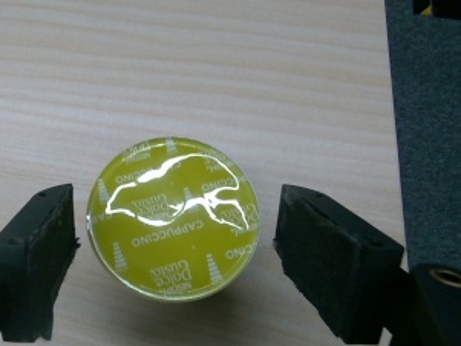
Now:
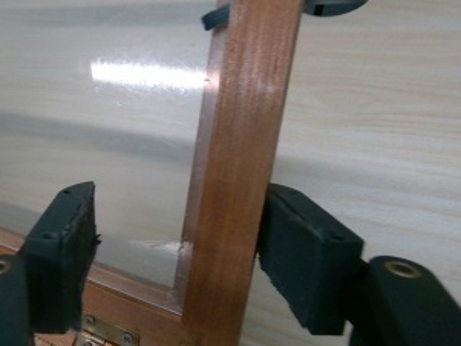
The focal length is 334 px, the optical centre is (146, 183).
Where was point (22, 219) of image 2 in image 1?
out of view
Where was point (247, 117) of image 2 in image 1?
out of view
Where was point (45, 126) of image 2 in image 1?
out of view
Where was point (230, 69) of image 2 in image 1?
out of view
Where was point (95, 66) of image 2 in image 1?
out of view
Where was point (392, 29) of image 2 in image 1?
out of view
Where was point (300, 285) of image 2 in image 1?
on the gripper
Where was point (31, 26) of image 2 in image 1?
out of view
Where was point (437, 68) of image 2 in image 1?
out of view
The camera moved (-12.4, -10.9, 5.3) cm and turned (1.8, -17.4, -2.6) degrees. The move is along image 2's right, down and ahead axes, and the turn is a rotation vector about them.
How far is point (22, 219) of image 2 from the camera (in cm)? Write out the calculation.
Same point in image 1: out of view, so can't triangulate
Estimated depth: about 21.7 cm
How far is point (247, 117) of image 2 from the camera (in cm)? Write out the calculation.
Same point in image 1: out of view, so can't triangulate
Estimated depth: about 8.4 cm
